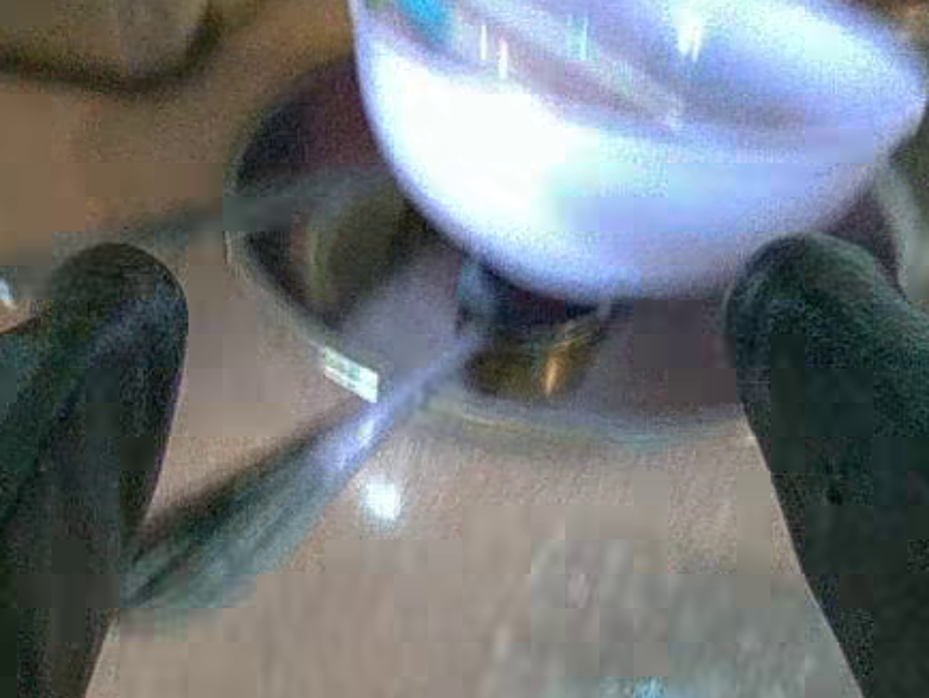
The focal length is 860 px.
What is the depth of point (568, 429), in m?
0.20
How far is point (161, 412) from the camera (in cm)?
9.3
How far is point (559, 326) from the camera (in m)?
0.22
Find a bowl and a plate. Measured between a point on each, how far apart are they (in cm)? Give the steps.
Bowl: at (628, 138), depth ≈ 16.5 cm
Plate: at (405, 320), depth ≈ 22.0 cm
Gap in the image plane ≈ 5.7 cm
Depth gap = 22.0 − 16.5 = 5.5 cm
Total distance = √(gap in the image plane² + depth gap²) = √(5.7² + 5.5²) = 7.9 cm
